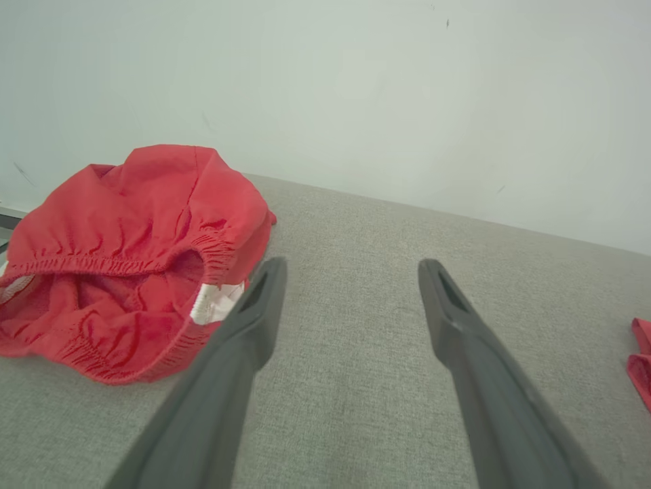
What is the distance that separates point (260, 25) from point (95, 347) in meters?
0.563

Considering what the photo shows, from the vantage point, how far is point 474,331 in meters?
0.074

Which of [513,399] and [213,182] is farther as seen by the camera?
[213,182]

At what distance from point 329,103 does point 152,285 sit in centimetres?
48.1

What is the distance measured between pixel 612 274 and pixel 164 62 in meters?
0.767

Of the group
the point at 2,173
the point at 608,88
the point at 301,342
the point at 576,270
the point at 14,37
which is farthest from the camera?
the point at 2,173

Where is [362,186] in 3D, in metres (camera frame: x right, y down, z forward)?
(0.075, -0.117, 0.659)

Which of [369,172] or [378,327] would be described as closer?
[378,327]

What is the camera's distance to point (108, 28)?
1.928 feet

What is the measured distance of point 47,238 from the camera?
9.31 inches

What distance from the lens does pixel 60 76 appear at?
0.637 metres

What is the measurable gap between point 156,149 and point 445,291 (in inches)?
12.18

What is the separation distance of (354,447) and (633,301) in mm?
337

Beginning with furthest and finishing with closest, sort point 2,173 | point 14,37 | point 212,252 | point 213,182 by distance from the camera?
1. point 2,173
2. point 14,37
3. point 213,182
4. point 212,252

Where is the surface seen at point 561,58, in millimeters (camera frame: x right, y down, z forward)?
(381, -300, 504)

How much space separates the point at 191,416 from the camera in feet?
0.195

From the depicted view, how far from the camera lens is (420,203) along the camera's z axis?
0.655m

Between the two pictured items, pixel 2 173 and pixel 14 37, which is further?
pixel 2 173

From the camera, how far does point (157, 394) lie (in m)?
0.191

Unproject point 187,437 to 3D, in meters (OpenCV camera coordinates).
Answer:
(-0.025, 0.034, 0.057)

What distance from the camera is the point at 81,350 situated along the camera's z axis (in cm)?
17.8

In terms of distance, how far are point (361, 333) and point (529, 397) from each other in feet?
0.601

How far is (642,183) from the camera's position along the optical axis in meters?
0.569
